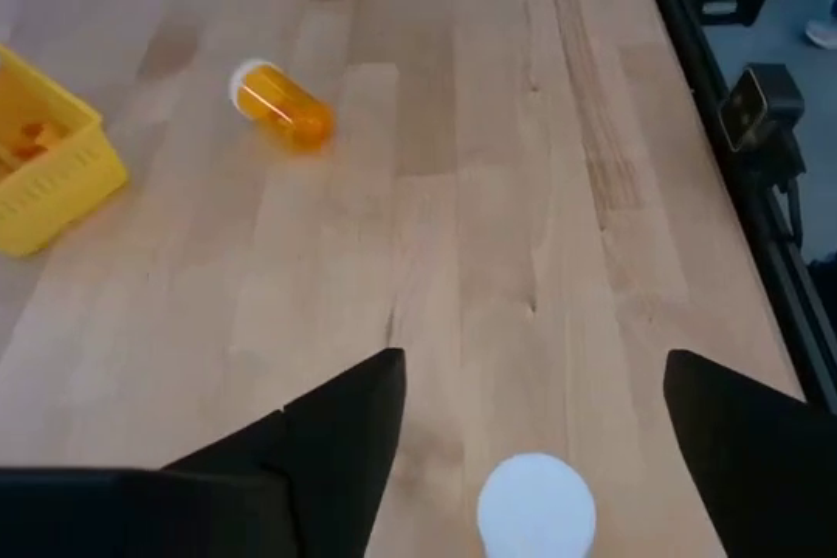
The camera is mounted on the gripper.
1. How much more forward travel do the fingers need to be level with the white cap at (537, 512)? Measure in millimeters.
57 mm
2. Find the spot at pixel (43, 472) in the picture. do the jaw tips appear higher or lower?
Higher
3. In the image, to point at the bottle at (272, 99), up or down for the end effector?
Up
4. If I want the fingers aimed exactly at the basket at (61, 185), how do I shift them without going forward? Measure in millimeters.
Left: 279 mm / up: 6 mm
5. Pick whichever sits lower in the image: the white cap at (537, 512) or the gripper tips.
The white cap at (537, 512)
